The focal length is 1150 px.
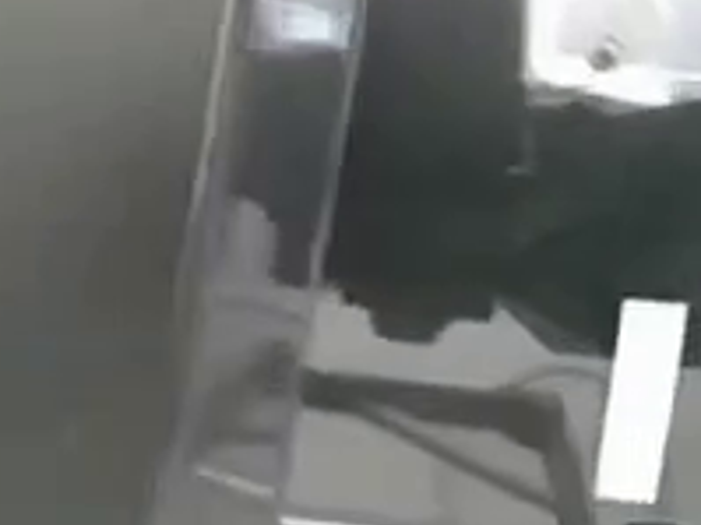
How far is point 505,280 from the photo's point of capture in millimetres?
193

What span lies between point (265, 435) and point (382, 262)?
0.036 meters

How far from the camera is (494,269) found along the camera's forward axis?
0.192 m

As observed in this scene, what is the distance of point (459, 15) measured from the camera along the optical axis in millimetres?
185

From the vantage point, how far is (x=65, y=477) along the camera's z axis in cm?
20.2

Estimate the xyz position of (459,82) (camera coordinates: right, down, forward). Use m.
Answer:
(0.016, -0.028, 0.187)

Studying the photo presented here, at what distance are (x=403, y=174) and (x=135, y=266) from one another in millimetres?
47

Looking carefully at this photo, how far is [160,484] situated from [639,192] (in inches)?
3.66

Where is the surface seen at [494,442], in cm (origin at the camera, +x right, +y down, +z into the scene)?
(2.3, 3.0, 19.8)

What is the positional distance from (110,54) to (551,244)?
77mm

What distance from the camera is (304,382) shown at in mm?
197

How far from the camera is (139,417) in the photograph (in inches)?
7.84

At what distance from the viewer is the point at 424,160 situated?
7.44 inches

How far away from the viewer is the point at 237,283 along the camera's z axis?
0.194 meters

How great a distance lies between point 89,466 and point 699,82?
117 mm

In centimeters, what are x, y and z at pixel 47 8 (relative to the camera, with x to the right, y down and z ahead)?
(-5.0, -4.2, 18.6)

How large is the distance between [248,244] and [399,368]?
0.107ft

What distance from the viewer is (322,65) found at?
0.612ft
